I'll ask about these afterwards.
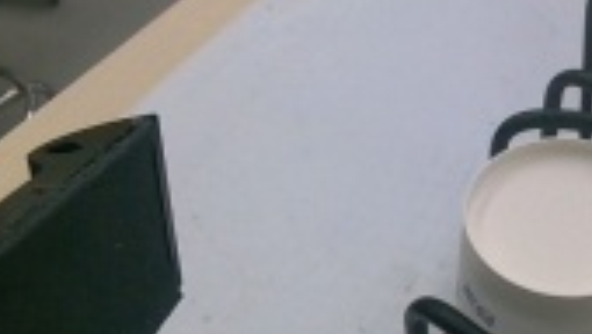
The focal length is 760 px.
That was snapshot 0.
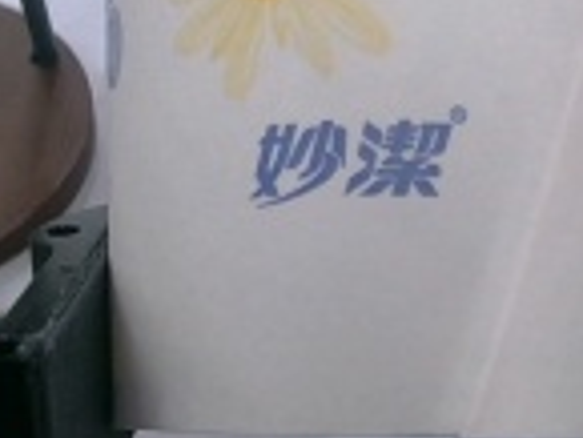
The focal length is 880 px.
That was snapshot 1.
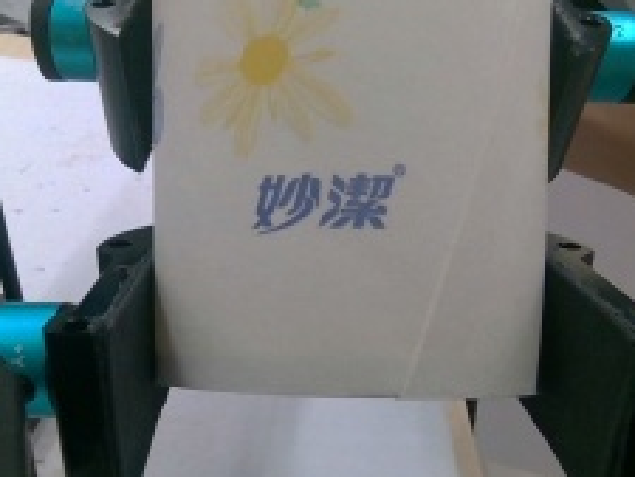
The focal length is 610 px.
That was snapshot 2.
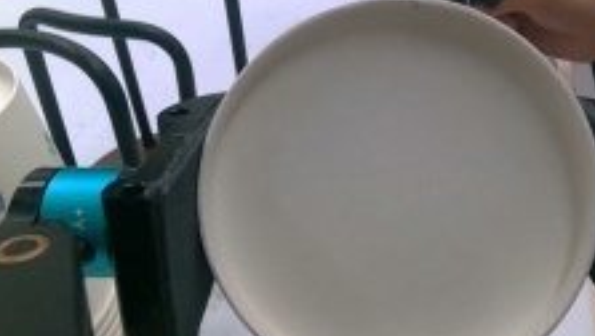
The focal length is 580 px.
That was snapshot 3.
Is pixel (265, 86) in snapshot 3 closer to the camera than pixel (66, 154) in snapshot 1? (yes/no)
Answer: Yes
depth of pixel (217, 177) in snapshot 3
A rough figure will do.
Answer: 8 cm
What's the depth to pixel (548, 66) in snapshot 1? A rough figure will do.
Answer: 6 cm
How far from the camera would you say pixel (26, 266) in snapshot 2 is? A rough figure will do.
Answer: 29 cm
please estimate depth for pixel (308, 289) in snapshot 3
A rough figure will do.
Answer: 8 cm
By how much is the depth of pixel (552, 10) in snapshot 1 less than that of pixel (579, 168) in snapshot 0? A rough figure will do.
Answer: 14 cm
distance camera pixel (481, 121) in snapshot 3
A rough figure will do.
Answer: 8 cm
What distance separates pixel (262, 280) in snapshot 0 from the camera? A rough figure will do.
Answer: 37 cm
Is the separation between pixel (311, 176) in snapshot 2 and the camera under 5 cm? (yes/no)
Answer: No
